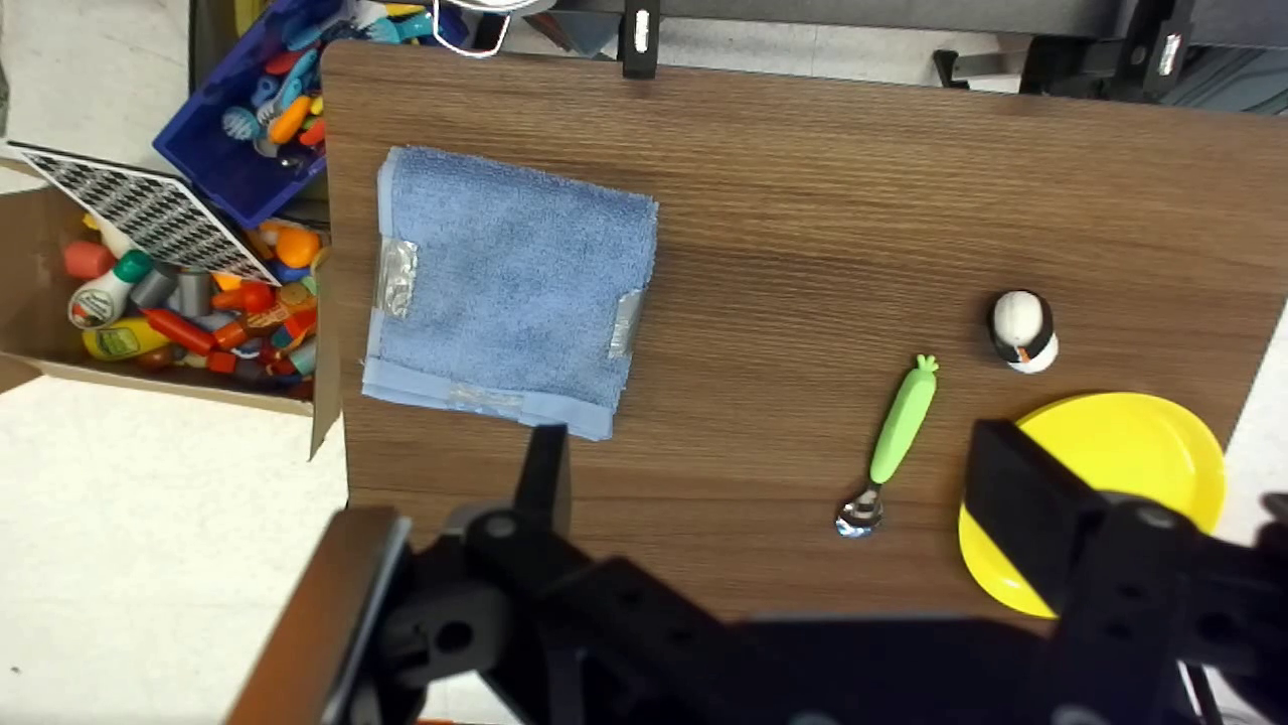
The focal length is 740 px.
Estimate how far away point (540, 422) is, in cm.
51.4
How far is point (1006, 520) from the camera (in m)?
0.144
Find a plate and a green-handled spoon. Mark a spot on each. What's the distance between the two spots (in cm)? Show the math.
Plate: pixel (1136, 444), depth ≈ 52.1 cm
Green-handled spoon: pixel (904, 423), depth ≈ 50.8 cm
Gap across the image ≈ 16.9 cm
Depth gap = 52.1 - 50.8 = 1.3 cm
Total distance = √(gap across the image² + depth gap²) = √(16.9² + 1.3²) = 16.9 cm
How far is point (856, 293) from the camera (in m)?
0.489
